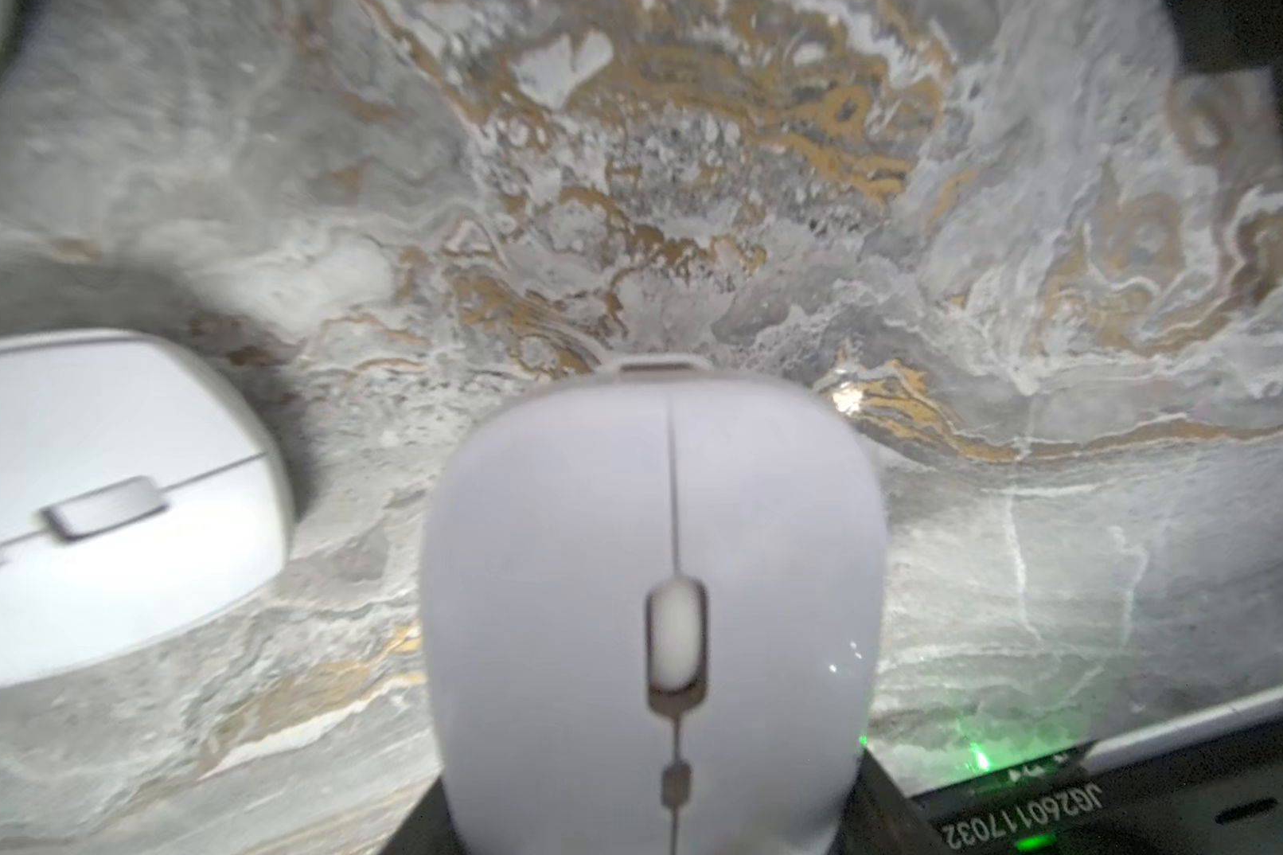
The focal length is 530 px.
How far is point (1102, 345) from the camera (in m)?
0.11
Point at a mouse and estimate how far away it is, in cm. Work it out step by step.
Location: (112, 514)
Endpoints: (109, 329), (109, 657)
Size in pixels = 657 - 329 = 328 px
Actual size ≈ 6.2 cm
Distance = focal length * actual size / size in pixels = 530 * 6.2 / 328 = 10.0 cm
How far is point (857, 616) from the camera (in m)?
0.07
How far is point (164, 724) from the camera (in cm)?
14.2
